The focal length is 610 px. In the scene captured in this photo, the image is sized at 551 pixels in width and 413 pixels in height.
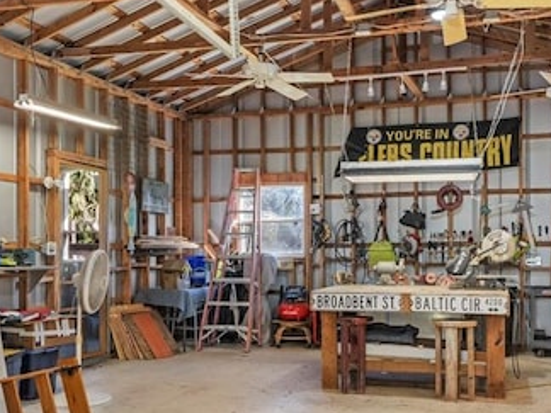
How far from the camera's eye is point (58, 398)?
5950 mm

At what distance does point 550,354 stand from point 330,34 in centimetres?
521

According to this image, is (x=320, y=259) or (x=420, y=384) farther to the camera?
(x=320, y=259)

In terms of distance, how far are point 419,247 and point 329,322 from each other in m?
3.48

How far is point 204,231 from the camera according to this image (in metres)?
10.5

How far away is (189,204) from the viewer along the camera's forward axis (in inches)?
419

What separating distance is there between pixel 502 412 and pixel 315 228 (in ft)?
16.2

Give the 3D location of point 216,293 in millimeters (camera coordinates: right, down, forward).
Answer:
(-886, 1338, 9397)

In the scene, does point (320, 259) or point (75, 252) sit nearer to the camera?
point (75, 252)

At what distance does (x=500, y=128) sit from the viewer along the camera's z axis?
9.17 m

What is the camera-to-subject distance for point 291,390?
6.24m

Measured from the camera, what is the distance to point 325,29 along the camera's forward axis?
24.6 feet

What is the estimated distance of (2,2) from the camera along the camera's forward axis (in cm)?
620

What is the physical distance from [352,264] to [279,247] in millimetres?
1240

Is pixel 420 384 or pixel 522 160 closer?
pixel 420 384

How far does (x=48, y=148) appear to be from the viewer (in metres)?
7.68

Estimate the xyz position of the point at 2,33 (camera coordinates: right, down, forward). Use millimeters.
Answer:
(-2953, -1867, 7046)

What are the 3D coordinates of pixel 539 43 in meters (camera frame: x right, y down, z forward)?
(3.67, -2.25, 8.49)

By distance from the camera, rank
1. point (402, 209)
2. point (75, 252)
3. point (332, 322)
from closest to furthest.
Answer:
point (332, 322), point (75, 252), point (402, 209)

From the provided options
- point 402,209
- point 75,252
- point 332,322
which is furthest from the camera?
point 402,209

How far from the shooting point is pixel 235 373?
7183mm

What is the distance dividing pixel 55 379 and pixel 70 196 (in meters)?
2.48

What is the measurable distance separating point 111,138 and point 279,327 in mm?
3621
